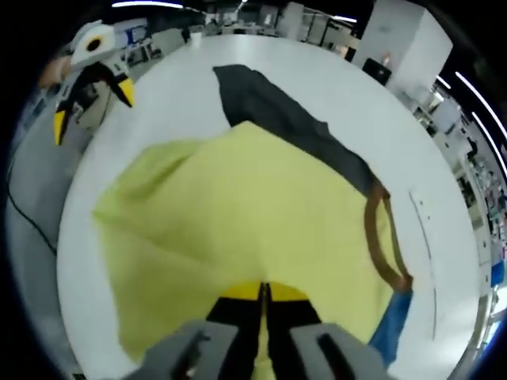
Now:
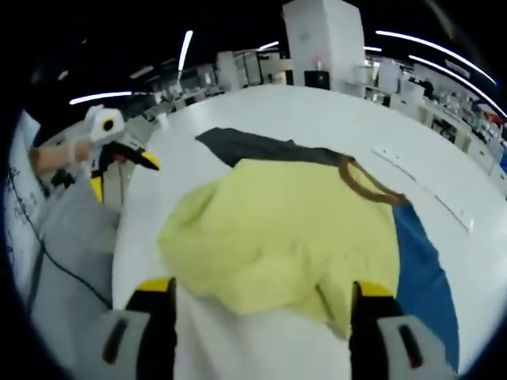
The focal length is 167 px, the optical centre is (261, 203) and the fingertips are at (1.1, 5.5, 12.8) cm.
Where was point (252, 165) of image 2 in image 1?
[256, 135]
